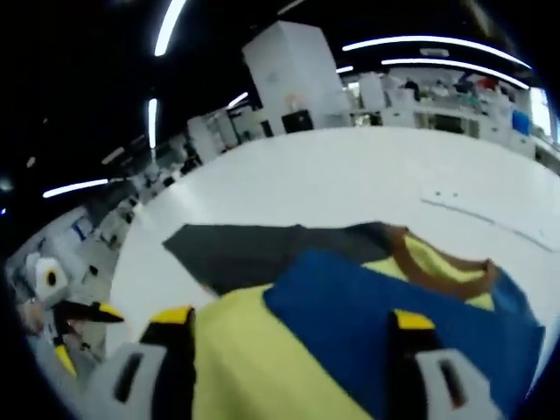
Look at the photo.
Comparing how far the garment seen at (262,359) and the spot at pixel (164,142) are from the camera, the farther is the spot at pixel (164,142).
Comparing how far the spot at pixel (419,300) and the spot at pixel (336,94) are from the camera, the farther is the spot at pixel (336,94).
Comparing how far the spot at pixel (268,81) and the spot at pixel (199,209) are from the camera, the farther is the spot at pixel (268,81).
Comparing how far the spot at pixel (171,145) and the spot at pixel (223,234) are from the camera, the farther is the spot at pixel (171,145).
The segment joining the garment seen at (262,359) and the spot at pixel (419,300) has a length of 14 cm.
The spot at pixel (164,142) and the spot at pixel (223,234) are 550 cm apart.
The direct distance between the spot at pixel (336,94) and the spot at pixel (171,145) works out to 454 cm.
